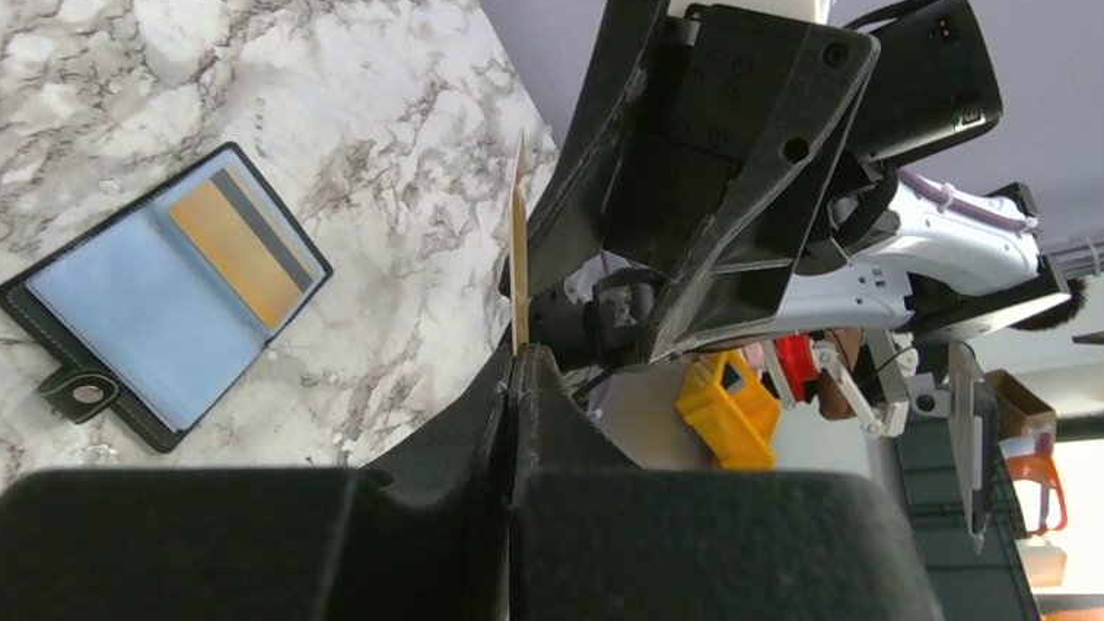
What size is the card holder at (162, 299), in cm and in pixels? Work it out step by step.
Actual size ~ 16.5 cm
Opposite edges: (42, 394), (303, 231)
Size in pixels = sqrt((303 - 42)**2 + (394 - 231)**2) = 308 px
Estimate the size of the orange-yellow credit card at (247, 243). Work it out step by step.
Actual size ~ 8.4 cm
Opposite edges: (198, 187), (297, 302)
Size in pixels = sqrt((297 - 198)**2 + (302 - 187)**2) = 152 px
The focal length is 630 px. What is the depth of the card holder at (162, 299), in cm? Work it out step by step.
Depth = focal length * actual size / size in pixels = 630 * 16.5 / 308 = 33.8 cm
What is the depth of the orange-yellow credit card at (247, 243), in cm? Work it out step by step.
Depth = focal length * actual size / size in pixels = 630 * 8.4 / 152 = 34.8 cm
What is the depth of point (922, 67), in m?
0.257
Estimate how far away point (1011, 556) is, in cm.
206.6
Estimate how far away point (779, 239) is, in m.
0.219
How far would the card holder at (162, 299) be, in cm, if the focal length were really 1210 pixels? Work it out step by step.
Depth = focal length * actual size / size in pixels = 1210 * 16.5 / 308 = 64.8 cm
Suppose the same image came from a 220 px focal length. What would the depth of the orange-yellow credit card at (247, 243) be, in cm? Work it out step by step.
Depth = focal length * actual size / size in pixels = 220 * 8.4 / 152 = 12.2 cm
